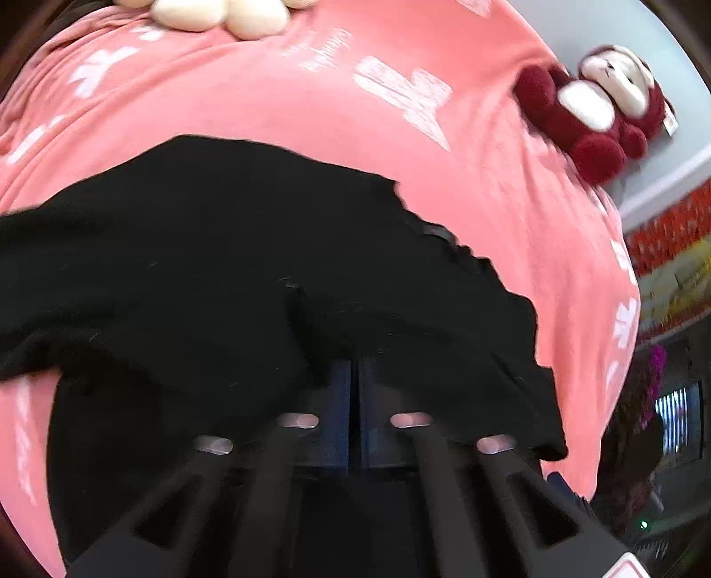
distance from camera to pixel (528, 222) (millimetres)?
about 472 mm
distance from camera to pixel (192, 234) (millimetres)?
about 129 mm
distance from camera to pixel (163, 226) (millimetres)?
about 121 mm
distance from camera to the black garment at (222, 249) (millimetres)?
about 135 mm
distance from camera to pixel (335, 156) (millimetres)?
about 233 mm
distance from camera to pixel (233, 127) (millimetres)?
about 183 mm
